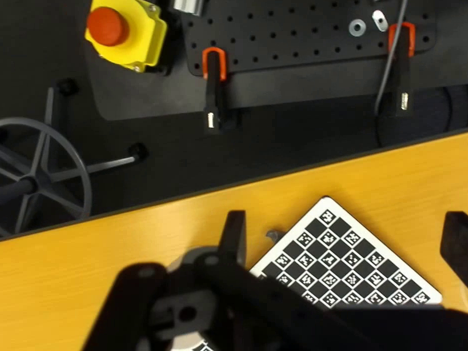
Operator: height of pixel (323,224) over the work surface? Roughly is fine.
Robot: Its height is 2 centimeters.
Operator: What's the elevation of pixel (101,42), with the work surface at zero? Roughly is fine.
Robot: Its height is 3 centimeters.
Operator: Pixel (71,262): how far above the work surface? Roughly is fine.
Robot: It's 0 centimeters up.
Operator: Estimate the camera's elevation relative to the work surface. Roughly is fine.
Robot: The camera is at 43 centimeters.
